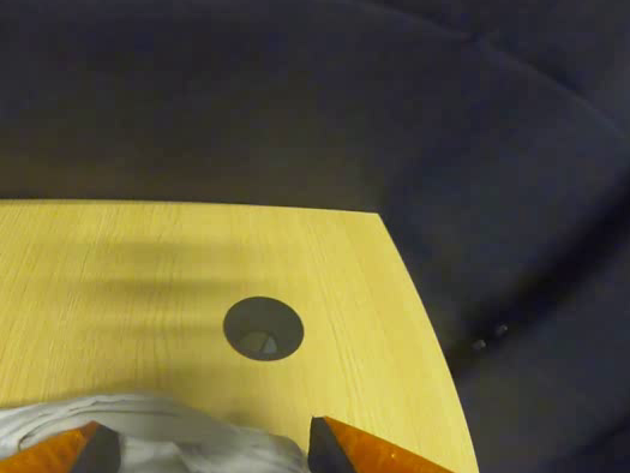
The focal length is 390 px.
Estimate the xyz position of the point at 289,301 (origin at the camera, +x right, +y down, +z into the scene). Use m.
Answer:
(-0.019, 0.058, 0.299)

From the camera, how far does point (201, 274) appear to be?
0.977 ft

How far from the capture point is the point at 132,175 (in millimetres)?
285

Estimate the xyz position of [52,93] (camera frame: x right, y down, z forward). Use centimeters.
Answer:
(-16.0, -11.2, 18.9)

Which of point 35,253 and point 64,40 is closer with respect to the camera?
point 64,40

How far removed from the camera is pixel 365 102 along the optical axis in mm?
266

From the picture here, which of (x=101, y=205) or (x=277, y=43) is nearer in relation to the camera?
(x=277, y=43)

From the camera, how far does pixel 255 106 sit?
249mm

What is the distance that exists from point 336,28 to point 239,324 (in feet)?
0.778

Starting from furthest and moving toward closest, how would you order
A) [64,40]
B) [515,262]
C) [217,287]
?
[515,262] > [217,287] > [64,40]

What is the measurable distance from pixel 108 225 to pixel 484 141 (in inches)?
14.03

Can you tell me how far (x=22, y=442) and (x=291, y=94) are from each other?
301mm

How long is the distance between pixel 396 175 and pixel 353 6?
0.187 meters

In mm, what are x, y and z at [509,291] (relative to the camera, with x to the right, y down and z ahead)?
(242, 68, 424)

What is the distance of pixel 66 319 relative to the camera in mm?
221

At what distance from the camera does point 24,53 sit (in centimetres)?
15.6

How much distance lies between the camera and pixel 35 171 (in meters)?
0.248

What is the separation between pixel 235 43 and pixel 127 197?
0.191 metres

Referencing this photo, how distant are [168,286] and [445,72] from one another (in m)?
0.281

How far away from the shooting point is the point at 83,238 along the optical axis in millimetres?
290

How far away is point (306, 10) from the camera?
0.626ft

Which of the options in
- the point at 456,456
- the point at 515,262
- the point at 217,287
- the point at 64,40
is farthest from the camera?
the point at 515,262

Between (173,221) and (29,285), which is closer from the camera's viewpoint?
(29,285)
